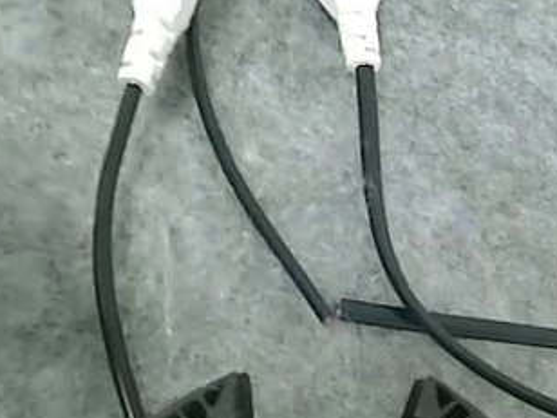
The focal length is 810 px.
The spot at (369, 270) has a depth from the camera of 191 millimeters.
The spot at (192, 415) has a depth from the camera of 122 millimeters.
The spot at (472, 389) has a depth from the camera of 185 millimeters.
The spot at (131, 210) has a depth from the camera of 180 millimeters.
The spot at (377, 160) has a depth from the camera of 201 millimeters.
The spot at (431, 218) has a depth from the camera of 203 millimeters.
